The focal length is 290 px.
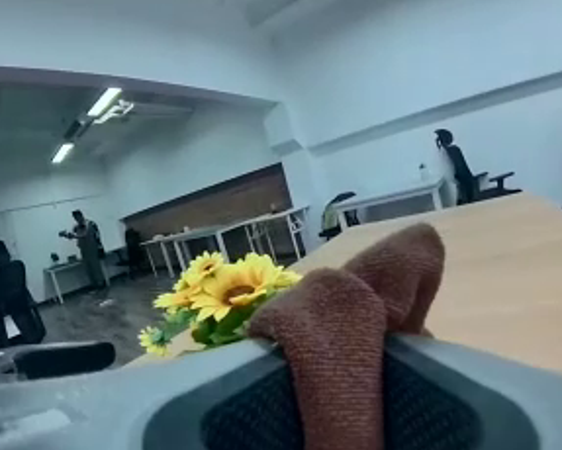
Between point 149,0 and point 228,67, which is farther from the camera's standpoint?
point 228,67

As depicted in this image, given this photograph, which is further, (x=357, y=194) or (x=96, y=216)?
(x=96, y=216)

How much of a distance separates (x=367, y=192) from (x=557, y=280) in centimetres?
327.7

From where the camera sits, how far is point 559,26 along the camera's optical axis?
5.362ft

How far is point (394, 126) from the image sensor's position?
121.21 inches

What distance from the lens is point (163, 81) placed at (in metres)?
2.320

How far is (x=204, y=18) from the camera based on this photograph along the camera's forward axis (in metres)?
2.658

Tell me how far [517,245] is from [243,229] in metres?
4.235

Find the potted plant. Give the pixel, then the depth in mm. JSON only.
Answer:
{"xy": [216, 290], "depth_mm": 289}

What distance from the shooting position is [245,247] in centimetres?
468.2

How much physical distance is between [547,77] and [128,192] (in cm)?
747.0

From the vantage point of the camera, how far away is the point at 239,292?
11.58 inches

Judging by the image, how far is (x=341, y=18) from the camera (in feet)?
9.661

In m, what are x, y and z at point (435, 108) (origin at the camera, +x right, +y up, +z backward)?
(1.645, 1.251, -2.727)

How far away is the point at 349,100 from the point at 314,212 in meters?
1.476

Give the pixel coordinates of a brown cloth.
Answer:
(347,364)

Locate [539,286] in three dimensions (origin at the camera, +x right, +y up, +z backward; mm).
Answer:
(376, -108, -338)

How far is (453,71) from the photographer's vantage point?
8.005 ft

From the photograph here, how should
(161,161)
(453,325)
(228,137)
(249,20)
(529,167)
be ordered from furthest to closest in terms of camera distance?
(161,161) > (228,137) > (249,20) > (529,167) > (453,325)
